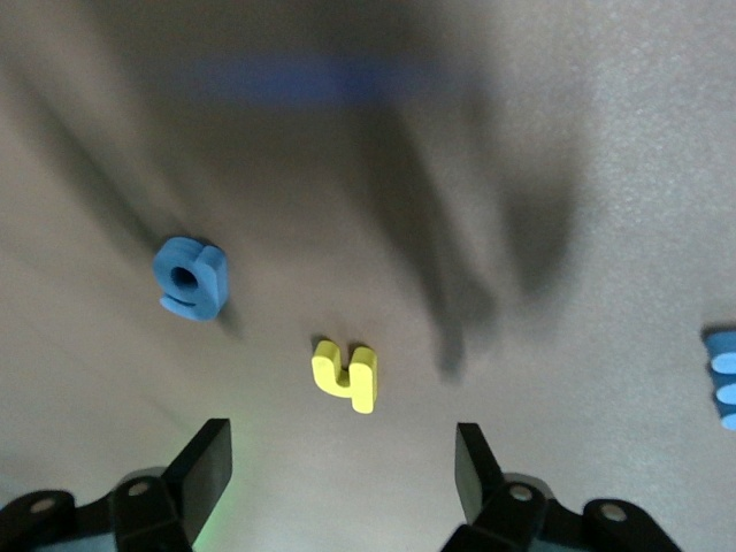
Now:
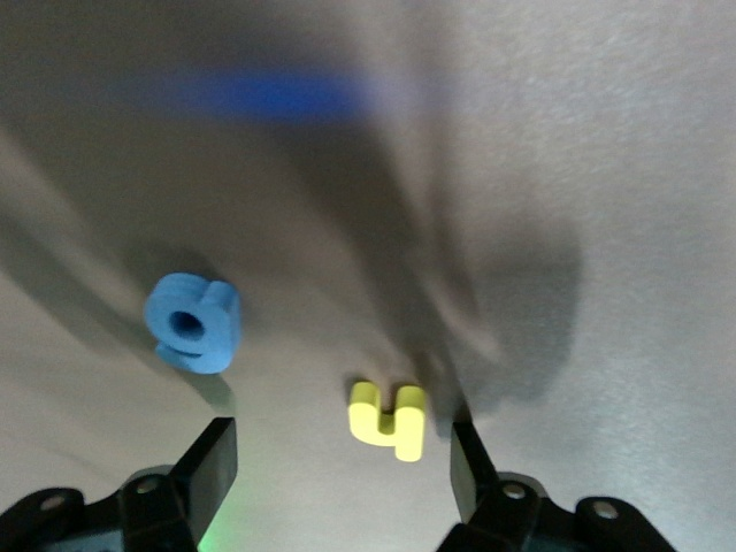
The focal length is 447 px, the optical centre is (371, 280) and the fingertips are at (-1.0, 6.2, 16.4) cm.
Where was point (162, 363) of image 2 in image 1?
[166, 308]
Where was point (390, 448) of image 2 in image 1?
[348, 400]
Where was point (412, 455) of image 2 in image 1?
[366, 408]
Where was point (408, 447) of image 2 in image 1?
[362, 400]
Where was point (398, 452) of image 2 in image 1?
[354, 404]
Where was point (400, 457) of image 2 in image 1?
[356, 408]
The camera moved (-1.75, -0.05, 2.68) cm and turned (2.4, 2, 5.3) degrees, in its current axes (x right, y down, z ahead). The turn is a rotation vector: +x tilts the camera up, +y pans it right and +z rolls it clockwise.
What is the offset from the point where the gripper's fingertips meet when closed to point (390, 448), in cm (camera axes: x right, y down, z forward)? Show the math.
Same point in image 1: (348, 400)
Lens distortion: small
Corrected for the turn = (348, 400) rotated by (-2.4, -2, -5.3) degrees = (344, 423)
Disparity in x = 344 - 390 = -46 px
Pixels from centre = 344 - 371 = -27 px
Depth = (focal length * move right - pixels from centre * move ahead) / disparity = (447 * (-1.75) - (-27) * 2.68) / (-46) = (-782.25 - (-72.36)) / (-46) = -709.89 / (-46) = 15.4 cm
Right of the camera = (x - centre x) * depth / focal length = (390 - 371) * 15.4 / 447 = 0.7 cm
Down from the camera = (y - centre y) * depth / focal length = (448 - 280) * 15.4 / 447 = 5.8 cm
From the fingertips = (right, down, depth) - fingertips = (0.7, 5.8, 15.4) - (-1.0, 6.2, 16.4) = (1.7, -0.4, -1.0) cm
If I closed now, would that point be between the fingertips? yes
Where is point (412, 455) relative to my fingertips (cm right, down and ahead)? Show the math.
Same point in image 1: (366, 408)
Lens distortion: small
Corrected for the turn = (366, 408) rotated by (-2.4, -2, -5.3) degrees = (363, 429)
Disparity in x = 363 - 412 = -49 px
Pixels from centre = 363 - 371 = -8 px
Depth = (focal length * move right - pixels from centre * move ahead) / disparity = (447 * (-1.75) - (-8) * 2.68) / (-49) = (-782.25 - (-21.44)) / (-49) = -760.81 / (-49) = 15.5 cm
Right of the camera = (x - centre x) * depth / focal length = (412 - 371) * 15.5 / 447 = 1.4 cm
Down from the camera = (y - centre y) * depth / focal length = (455 - 280) * 15.5 / 447 = 6.1 cm
From the fingertips = (right, down, depth) - fingertips = (1.4, 6.1, 15.5) - (-1.0, 6.2, 16.4) = (2.4, -0.1, -0.9) cm
If I closed now, would that point be between the fingertips? maybe
